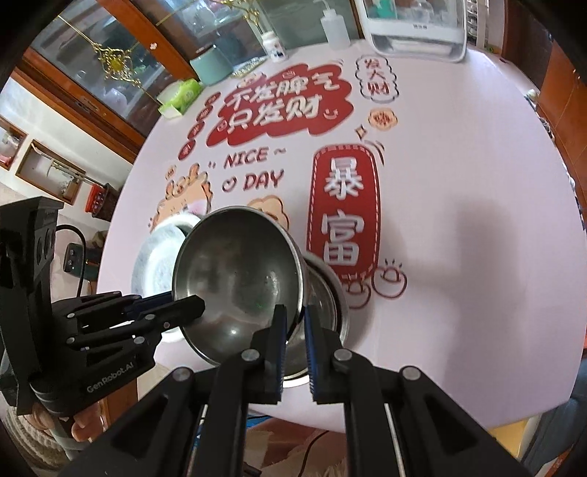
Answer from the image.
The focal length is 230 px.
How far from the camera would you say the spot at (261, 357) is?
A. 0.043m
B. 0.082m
B. 0.082m
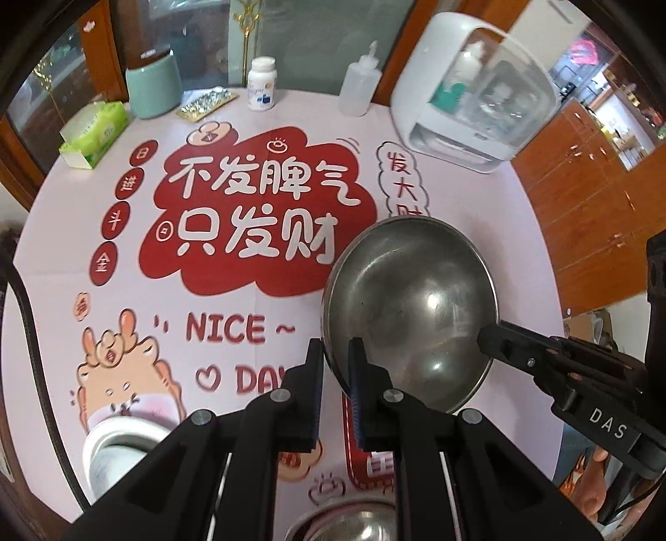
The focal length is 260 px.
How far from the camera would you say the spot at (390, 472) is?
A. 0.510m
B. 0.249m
B. 0.249m
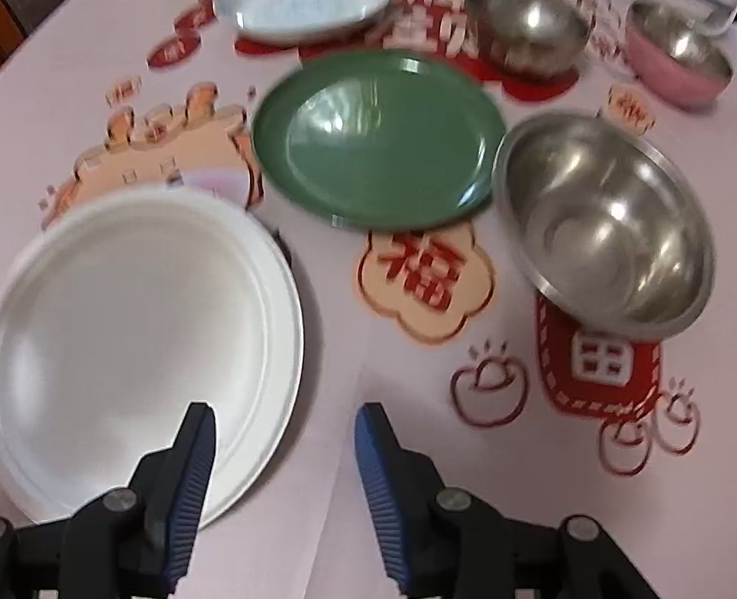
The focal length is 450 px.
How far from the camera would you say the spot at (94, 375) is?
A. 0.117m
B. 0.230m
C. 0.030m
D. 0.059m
B. 0.230m
